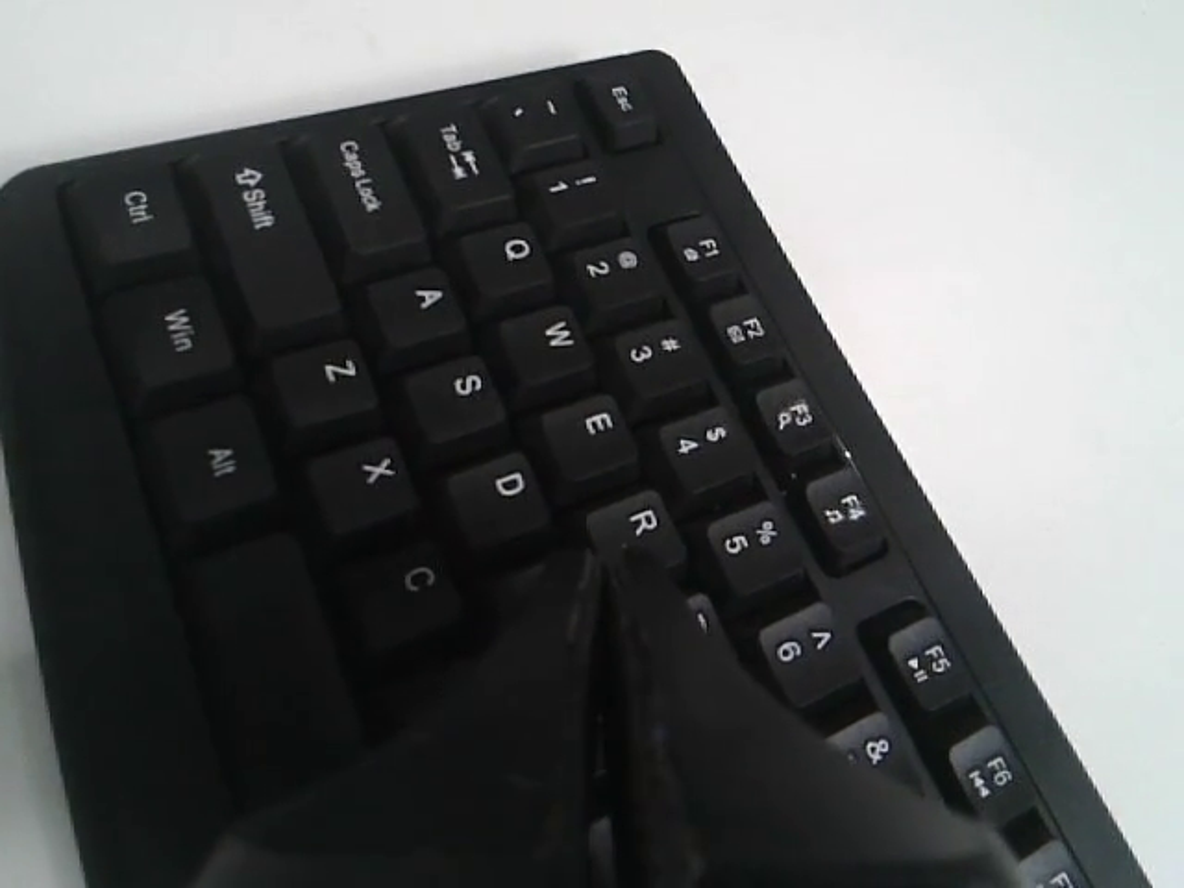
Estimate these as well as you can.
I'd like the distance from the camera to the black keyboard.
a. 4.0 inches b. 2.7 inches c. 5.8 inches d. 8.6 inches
c.
